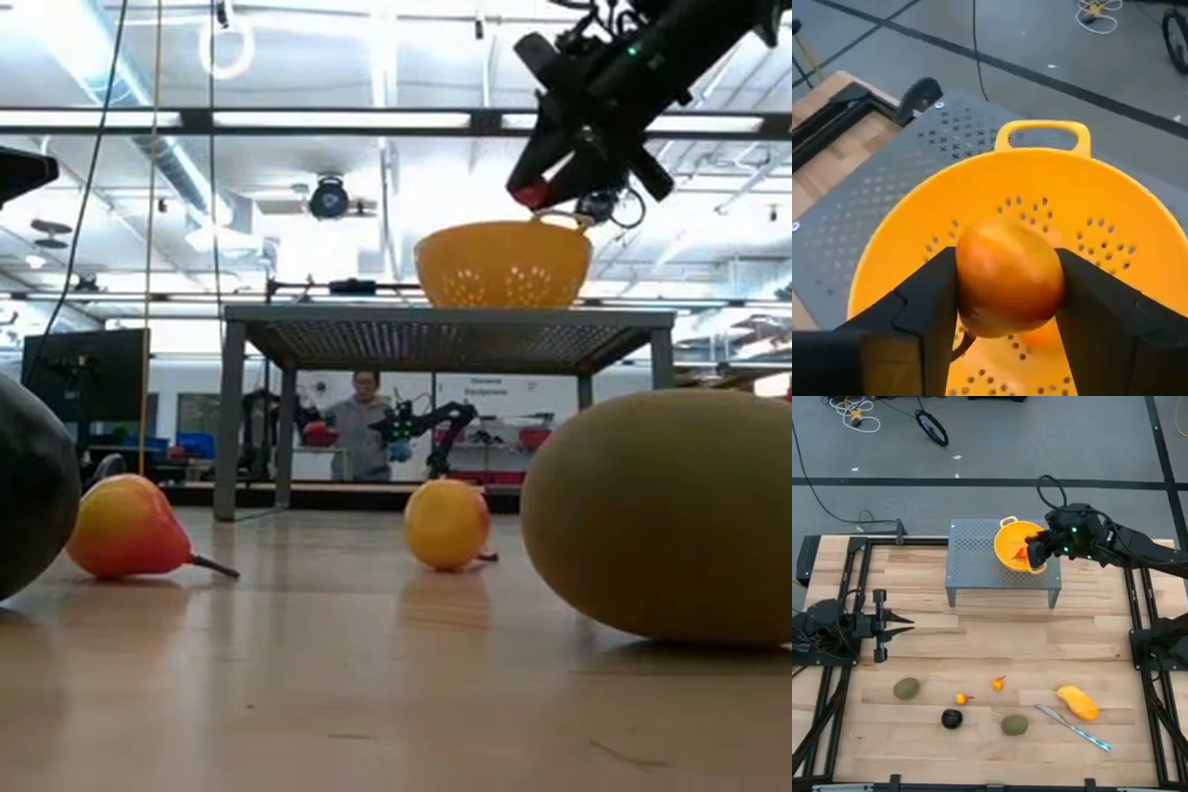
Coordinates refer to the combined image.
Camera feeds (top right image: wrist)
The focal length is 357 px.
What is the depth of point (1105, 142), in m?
1.604
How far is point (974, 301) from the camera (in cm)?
8.8
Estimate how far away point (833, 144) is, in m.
0.609
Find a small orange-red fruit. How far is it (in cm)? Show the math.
Location: (1008, 274)
Endpoints: (1006, 219), (1014, 332)
Apparent size = √((1014 - 1006)² + (332 - 219)²) = 113 px
Actual size ≈ 2.8 cm
Depth = focal length · actual size / apparent size = 357 · 2.8 / 113 = 8.8 cm
